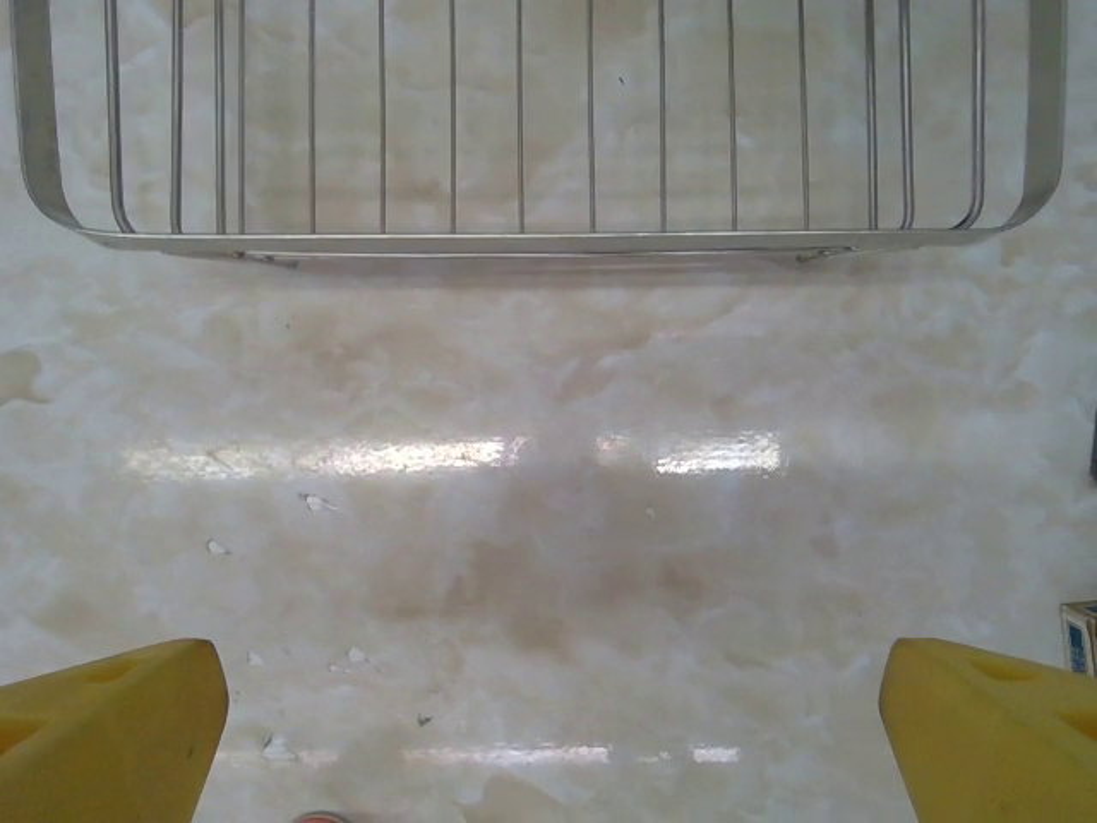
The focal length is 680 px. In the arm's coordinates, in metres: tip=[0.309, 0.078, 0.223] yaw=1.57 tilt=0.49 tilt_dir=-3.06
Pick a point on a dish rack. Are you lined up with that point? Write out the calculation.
Dish rack: at (268, 129)
Going straight down, the gripper lands at: (570, 513)
Error right in the image ~ -0.140 m
Error up in the image ~ 0.179 m
Image right, in the arm's axes = (cos(yaw), sin(yaw)) = (cos(1.57), sin(1.57)) = (0.001, 1.000)
Image up, in the arm's axes = (-sin(yaw), cos(yaw)) = (-1.000, 0.001)
Move = error right * image right + error up * image up = -0.140 * (0.001, 1.000) + 0.179 * (-1.000, 0.001) = (-0.179, -0.140) m
Target = tip + move = (0.309, 0.078) + (-0.179, -0.140) = (0.130, -0.062) m
Length of the move = sqrt((-0.179)**2 + (-0.140)**2) = 0.227 m
Lined up (within 0.02 m)? 0.227 >= 0.02, so no
